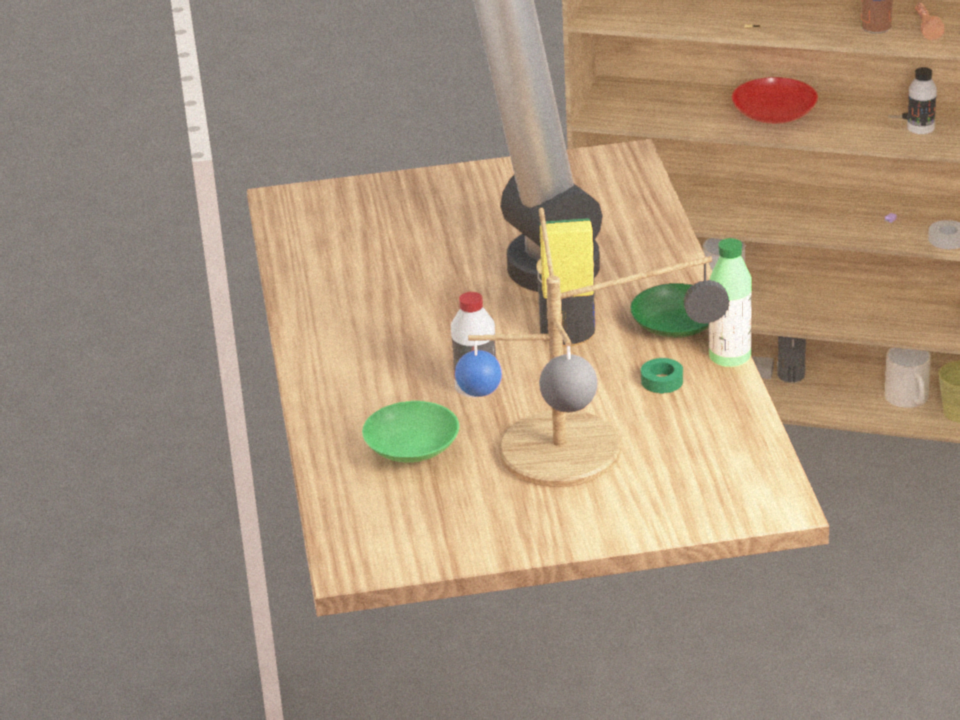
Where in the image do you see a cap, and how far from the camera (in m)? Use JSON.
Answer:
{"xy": [706, 301], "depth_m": 2.987}

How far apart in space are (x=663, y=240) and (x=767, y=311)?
1194mm

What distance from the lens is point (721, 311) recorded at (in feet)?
9.833

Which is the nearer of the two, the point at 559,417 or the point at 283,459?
the point at 559,417

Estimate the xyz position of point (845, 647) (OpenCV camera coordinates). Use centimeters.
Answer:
(61.1, 48.1, 418.1)

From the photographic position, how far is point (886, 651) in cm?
416.7

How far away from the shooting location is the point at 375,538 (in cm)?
298.1

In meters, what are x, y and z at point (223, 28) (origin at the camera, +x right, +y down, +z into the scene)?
(-0.643, -0.831, 6.269)

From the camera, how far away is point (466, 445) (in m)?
3.130

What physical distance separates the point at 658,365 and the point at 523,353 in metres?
0.186

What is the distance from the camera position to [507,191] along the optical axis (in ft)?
11.204

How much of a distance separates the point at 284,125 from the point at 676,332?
8.855 feet

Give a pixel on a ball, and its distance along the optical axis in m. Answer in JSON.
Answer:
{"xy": [478, 374], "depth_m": 3.006}

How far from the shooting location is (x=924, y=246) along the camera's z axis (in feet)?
14.641

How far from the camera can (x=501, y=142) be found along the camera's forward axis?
5.700 metres

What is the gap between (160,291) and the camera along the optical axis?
17.188ft

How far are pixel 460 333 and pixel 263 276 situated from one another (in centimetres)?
43.4

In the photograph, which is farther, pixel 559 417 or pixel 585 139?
pixel 585 139
